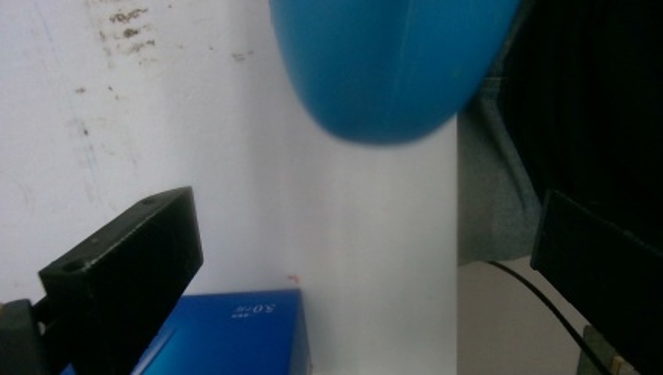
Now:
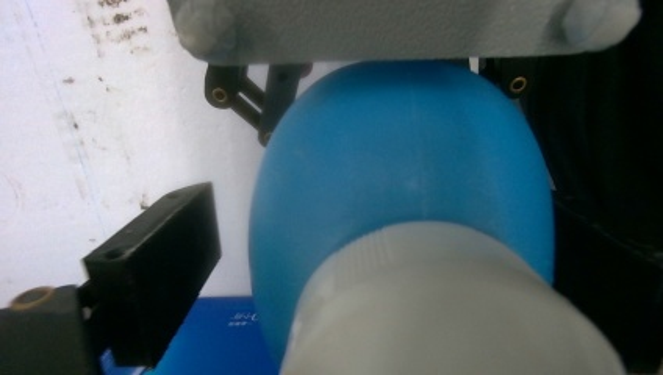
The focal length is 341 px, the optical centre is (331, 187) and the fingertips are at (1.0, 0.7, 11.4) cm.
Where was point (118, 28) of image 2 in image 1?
[127, 42]
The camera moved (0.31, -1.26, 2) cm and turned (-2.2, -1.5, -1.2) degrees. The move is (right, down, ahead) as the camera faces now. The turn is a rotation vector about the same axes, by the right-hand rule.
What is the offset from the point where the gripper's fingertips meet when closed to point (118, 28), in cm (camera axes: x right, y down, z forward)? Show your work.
In image 1: (127, 42)
Lens distortion: small
With the camera's turn undone = (127, 42) rotated by (2.2, 1.5, 1.2) degrees = (139, 24)
Shift in x = 139 - 118 = 21 px
Pixels from centre = 139 - 331 = -192 px
Depth = (focal length * move right - pixels from centre * move ahead) / shift = (341 * 0.31 - (-192) * 2) / 21 = (105.71 - (-384)) / 21 = 489.71 / 21 = 23.3 cm
Right of the camera ~ -14.8 cm
Down from the camera ~ -11.0 cm
From the fingertips = (right, down, depth) - fingertips = (-14.8, -11.0, 23.3) - (1.0, 0.7, 11.4) = (-15.8, -11.7, 11.9) cm
Between the fingers? no
